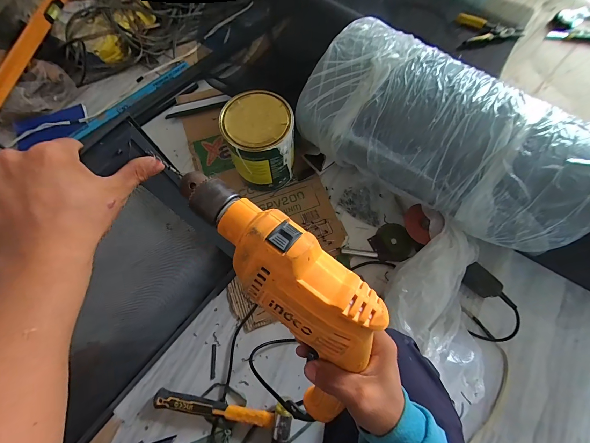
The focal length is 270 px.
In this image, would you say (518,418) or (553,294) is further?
(553,294)

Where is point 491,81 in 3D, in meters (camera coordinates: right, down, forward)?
(0.426, -0.301, 0.580)

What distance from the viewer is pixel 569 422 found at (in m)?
0.618

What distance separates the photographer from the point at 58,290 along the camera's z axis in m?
0.198

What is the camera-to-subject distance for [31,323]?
7.14 inches

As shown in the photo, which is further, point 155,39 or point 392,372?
point 155,39

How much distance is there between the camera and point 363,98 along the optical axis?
581 millimetres

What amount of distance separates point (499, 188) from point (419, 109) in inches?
9.03

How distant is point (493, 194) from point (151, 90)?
101.2 centimetres

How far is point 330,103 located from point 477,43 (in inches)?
31.88

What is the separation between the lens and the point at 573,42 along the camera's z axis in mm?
995

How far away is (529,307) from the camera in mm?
722

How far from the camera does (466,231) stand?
2.117 feet

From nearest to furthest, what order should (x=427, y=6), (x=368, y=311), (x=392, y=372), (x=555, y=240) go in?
(x=368, y=311) < (x=392, y=372) < (x=555, y=240) < (x=427, y=6)

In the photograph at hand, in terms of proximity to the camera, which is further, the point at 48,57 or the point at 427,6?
the point at 427,6

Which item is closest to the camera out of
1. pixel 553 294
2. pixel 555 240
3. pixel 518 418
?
pixel 555 240

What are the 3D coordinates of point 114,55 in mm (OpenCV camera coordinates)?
(-595, -549, 927)

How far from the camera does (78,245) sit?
8.54 inches

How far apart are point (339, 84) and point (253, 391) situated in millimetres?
706

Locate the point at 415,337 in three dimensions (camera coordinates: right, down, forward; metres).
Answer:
(0.263, 0.252, 0.587)

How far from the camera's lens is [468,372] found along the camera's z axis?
55.0 cm

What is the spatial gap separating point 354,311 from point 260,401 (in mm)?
523

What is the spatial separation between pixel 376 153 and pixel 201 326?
0.587 m
